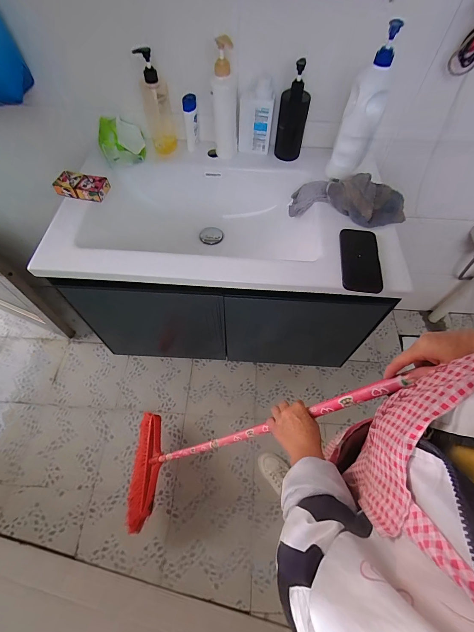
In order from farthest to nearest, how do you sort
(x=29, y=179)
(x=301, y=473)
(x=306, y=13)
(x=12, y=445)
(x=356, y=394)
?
(x=12, y=445) → (x=29, y=179) → (x=306, y=13) → (x=356, y=394) → (x=301, y=473)

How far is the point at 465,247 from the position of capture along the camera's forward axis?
1225 millimetres

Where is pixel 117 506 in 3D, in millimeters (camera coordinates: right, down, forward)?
(-437, 698, 1082)

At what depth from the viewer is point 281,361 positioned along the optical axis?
100.5 cm

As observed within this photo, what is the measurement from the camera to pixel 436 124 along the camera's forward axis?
83.8 cm

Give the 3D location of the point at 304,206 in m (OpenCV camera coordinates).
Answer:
(0.177, -0.285, 0.757)

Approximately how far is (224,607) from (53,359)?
1161 mm

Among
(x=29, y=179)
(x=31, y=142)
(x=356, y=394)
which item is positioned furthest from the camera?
(x=29, y=179)

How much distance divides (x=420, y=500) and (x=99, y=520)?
1206 millimetres

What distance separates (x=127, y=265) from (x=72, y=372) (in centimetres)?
95.1

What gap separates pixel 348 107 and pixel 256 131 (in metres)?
0.230

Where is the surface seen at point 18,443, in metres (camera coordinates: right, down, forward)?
(-0.868, 0.508, 1.174)

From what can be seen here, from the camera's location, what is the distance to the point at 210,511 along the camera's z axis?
3.593 ft

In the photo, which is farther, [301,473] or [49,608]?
[49,608]

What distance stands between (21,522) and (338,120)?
1.655 metres

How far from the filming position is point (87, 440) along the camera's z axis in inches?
46.87

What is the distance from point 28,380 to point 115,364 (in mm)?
366

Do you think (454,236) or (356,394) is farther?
(454,236)

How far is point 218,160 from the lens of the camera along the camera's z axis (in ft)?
2.639

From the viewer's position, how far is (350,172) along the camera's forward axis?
0.763m

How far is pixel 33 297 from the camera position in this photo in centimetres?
111.0

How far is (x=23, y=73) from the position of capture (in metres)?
0.706

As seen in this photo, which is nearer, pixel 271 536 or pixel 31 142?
pixel 31 142
